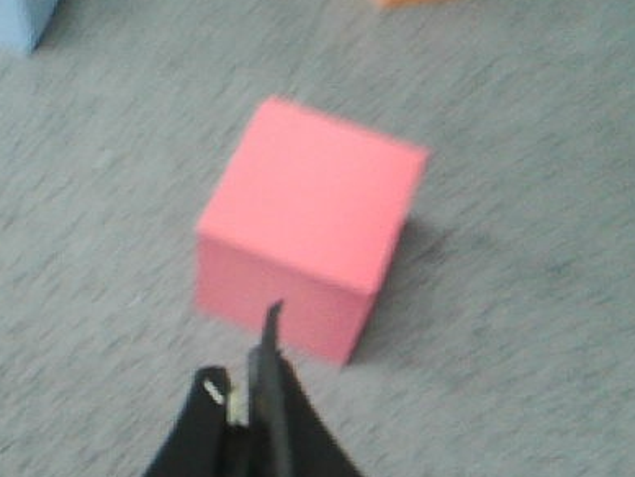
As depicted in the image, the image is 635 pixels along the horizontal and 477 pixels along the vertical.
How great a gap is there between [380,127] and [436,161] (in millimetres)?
29

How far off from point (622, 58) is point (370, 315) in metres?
0.196

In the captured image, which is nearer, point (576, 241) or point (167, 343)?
point (167, 343)

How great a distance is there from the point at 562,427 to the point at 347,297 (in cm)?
10.1

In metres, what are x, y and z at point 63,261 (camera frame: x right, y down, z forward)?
(-0.101, 0.009, 0.313)

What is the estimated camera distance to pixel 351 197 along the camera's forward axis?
0.898 ft

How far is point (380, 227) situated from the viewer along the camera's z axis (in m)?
0.269

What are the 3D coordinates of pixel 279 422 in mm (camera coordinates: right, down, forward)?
(-5, 21, 94)

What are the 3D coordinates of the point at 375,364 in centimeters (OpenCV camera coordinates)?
(2.1, 4.7, 30.9)

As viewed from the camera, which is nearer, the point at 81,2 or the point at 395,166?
the point at 395,166

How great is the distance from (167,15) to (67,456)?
0.216 metres

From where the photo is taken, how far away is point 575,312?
33.2 cm

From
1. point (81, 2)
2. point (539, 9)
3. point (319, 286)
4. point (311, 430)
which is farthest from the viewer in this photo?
point (539, 9)

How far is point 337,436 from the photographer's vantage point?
0.960ft

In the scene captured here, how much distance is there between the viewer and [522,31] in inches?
16.19

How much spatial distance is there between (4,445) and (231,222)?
112 mm

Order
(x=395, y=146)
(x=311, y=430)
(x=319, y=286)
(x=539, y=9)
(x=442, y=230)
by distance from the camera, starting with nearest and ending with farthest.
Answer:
(x=311, y=430) → (x=319, y=286) → (x=395, y=146) → (x=442, y=230) → (x=539, y=9)

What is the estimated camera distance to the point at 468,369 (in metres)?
0.313

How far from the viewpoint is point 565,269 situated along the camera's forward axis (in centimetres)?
34.2

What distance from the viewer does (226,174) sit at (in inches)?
10.70

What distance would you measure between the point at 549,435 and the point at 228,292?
0.125 metres

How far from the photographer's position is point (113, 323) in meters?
0.302

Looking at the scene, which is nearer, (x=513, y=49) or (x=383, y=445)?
(x=383, y=445)
